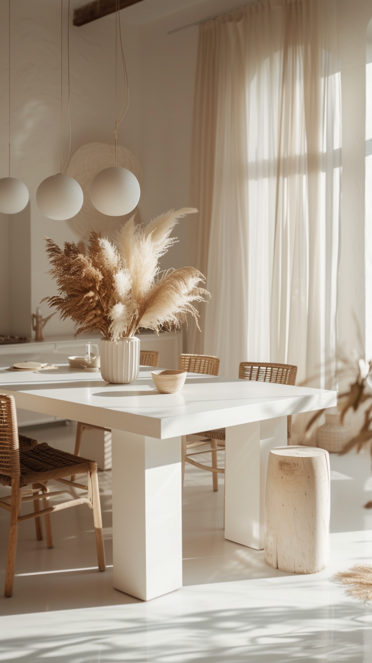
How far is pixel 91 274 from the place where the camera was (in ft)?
9.60

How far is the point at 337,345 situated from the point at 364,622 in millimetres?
2801

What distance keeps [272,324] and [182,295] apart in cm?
229

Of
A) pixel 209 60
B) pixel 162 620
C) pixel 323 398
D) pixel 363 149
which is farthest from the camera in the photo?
pixel 209 60

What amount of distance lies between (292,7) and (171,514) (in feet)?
13.3

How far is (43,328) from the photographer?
18.7 feet

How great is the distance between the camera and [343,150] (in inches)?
186

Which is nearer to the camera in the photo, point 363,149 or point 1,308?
point 363,149

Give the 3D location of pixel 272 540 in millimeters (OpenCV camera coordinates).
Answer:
(371, 897, 2734)

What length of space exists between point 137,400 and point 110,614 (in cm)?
80

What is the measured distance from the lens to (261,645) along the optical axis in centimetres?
214

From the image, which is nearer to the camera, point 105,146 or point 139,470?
point 139,470

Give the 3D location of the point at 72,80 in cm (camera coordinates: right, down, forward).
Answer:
(-106, -234, 594)

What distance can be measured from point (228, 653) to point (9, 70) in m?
5.04

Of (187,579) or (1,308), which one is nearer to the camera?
(187,579)

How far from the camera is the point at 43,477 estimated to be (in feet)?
8.59

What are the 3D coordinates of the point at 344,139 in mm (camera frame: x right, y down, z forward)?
(1172, -1422, 4715)

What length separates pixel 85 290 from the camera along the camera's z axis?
2.96 m

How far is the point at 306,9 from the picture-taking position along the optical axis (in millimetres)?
4777

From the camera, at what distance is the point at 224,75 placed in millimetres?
5410

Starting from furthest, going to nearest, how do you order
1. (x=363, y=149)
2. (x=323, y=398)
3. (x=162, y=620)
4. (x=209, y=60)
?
1. (x=209, y=60)
2. (x=363, y=149)
3. (x=323, y=398)
4. (x=162, y=620)

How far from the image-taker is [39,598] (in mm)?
2498

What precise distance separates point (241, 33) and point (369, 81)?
1.22m
